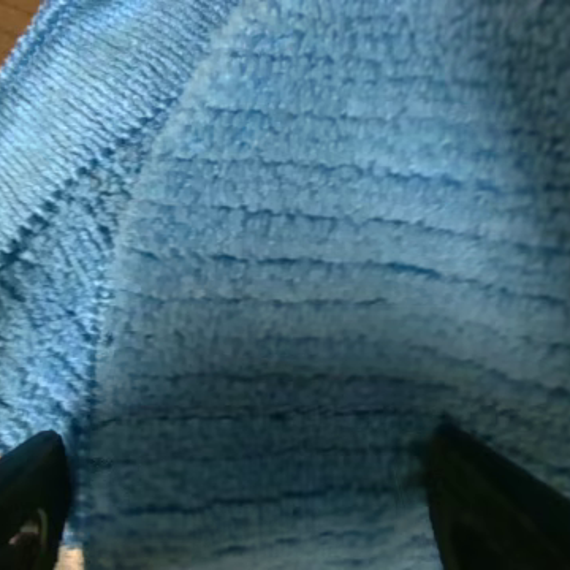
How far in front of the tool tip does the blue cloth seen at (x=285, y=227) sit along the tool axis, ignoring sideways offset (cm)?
1.5 centimeters
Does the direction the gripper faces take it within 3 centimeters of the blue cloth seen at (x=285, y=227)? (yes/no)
No
